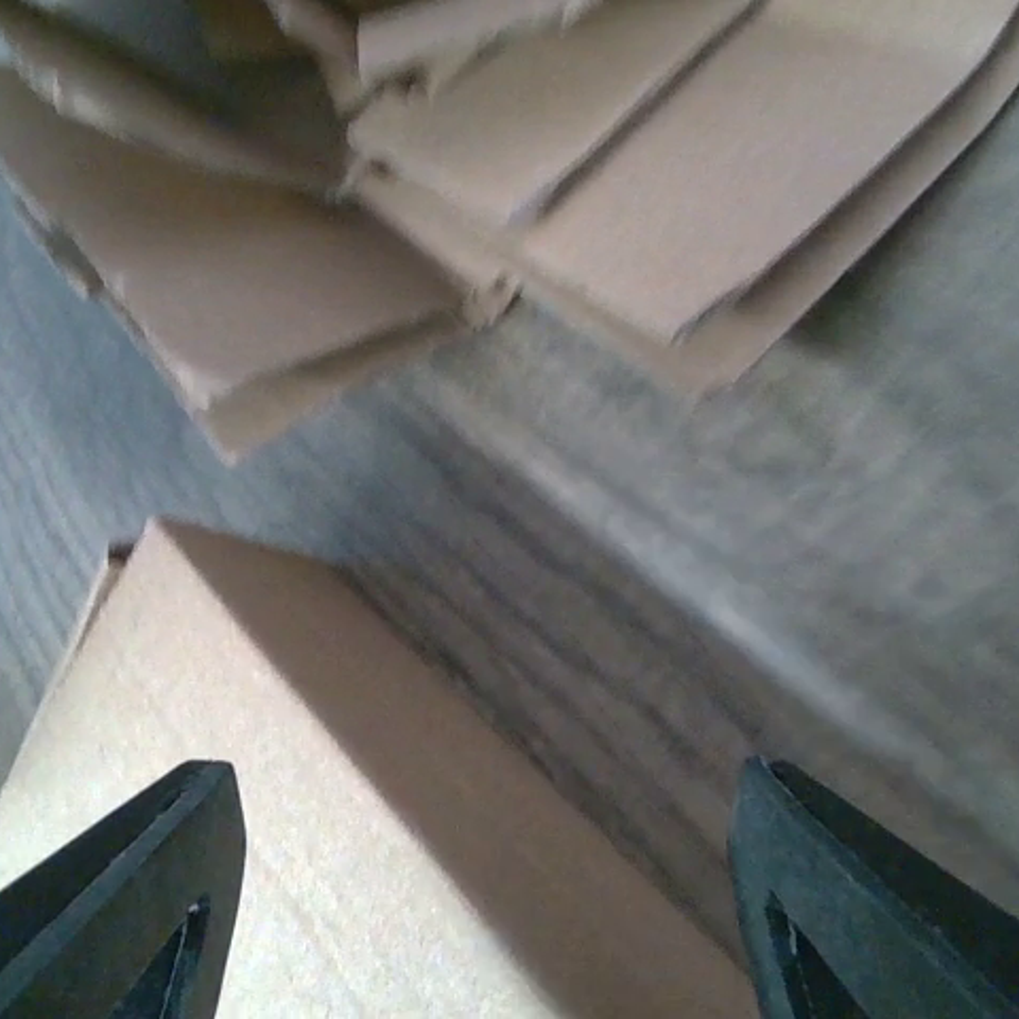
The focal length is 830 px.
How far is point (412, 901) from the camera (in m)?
0.110
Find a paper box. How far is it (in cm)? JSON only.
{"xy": [287, 828], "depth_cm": 12.2}
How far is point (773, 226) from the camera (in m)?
0.117
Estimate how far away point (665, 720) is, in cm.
14.1
